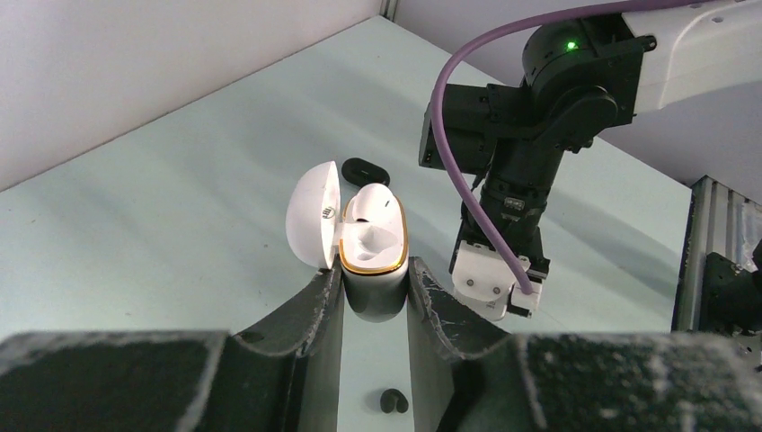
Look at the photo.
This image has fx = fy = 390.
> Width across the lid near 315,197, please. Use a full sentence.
Width-wise, the lid near 315,197 comes in at 0.7 in.
